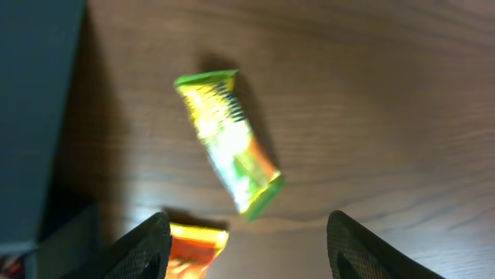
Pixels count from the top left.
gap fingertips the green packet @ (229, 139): 0.10 m
